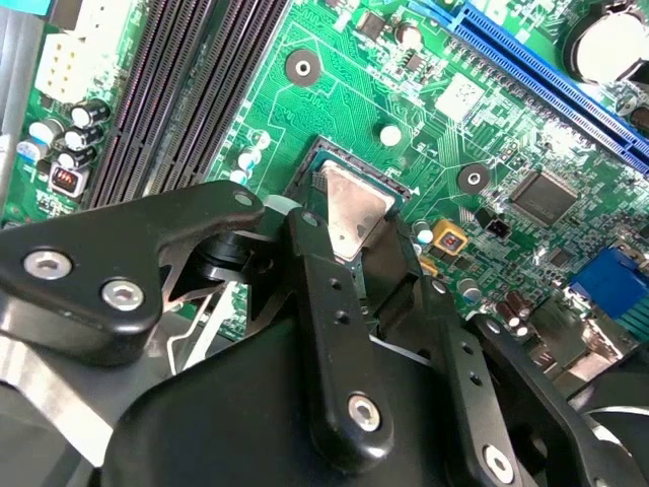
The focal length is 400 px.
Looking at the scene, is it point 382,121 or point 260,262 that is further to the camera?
point 382,121

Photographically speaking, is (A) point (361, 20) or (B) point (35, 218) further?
(B) point (35, 218)

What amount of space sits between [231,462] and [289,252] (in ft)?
0.18

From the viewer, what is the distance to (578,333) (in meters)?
0.16

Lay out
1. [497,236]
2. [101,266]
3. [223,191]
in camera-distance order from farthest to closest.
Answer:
[497,236] > [223,191] > [101,266]

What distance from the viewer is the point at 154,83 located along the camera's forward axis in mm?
136

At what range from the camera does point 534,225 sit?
0.16 m

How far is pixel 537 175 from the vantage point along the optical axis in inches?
5.97

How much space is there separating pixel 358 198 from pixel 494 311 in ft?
0.29

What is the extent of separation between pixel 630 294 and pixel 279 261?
0.441 ft

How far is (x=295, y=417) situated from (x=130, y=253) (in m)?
0.04

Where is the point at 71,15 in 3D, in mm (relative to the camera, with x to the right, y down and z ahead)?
(-77, -69, 122)

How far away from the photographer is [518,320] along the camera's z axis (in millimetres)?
175

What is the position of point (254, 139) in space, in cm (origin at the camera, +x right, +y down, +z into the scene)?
(-2.6, -3.8, 15.0)

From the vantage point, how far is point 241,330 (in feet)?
0.64

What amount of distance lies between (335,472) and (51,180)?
0.15 metres

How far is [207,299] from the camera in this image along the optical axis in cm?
17.2

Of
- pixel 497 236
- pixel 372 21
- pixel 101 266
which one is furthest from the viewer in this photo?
pixel 497 236

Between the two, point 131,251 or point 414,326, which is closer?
point 131,251

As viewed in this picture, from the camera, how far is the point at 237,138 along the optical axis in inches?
5.90

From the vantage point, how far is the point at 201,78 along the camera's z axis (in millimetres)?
134

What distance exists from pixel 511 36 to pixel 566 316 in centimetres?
11.5

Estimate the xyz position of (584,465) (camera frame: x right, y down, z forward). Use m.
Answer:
(0.053, 0.046, 0.081)
